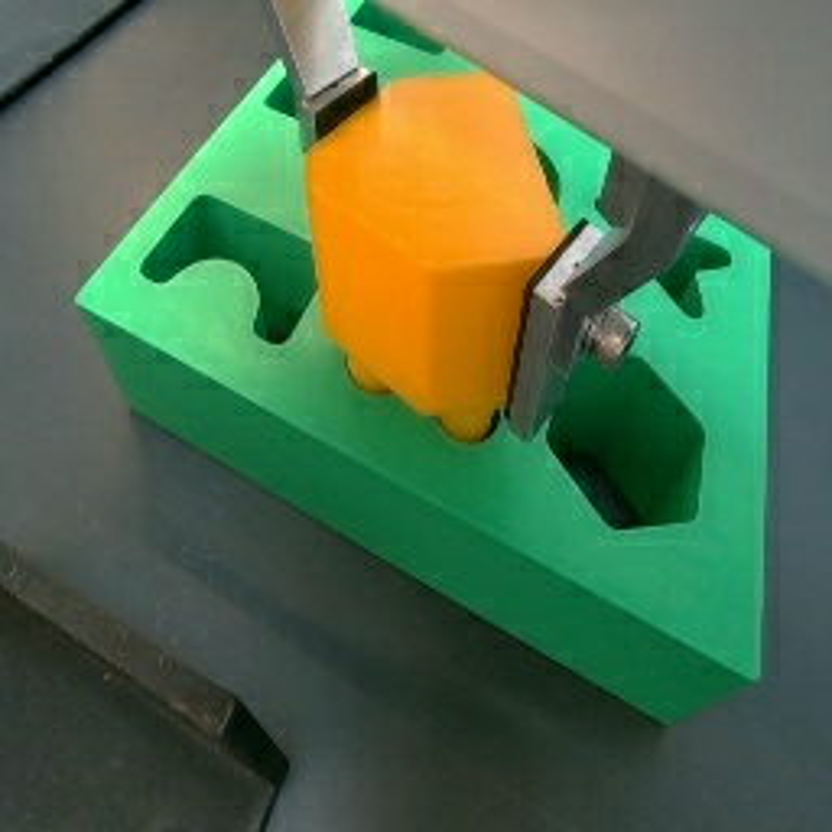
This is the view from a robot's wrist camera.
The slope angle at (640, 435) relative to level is 90°.
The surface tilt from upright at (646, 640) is 0°.
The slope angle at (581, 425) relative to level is 90°.
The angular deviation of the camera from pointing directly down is 34°.
